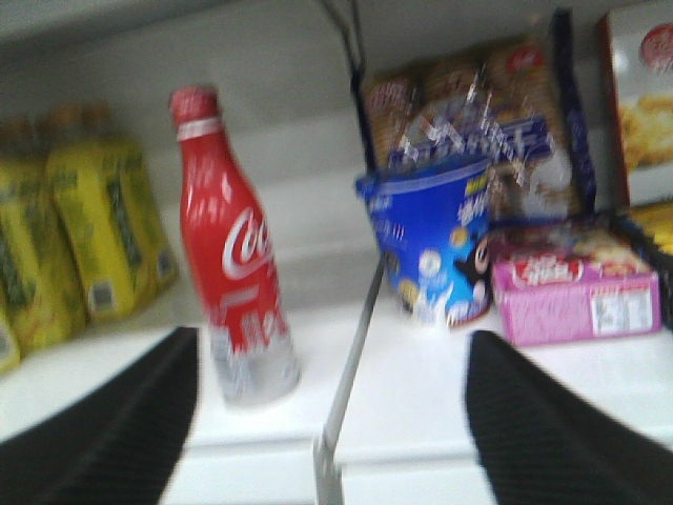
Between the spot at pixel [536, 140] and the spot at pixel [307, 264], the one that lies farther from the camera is the spot at pixel [307, 264].
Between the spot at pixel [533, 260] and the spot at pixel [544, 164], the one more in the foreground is the spot at pixel [533, 260].
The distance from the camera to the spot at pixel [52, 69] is 0.631 m.
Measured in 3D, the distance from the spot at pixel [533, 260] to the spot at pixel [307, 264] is 0.302 m.
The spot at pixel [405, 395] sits 0.298 m from the camera.
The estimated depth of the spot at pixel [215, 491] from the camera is 0.287 m.
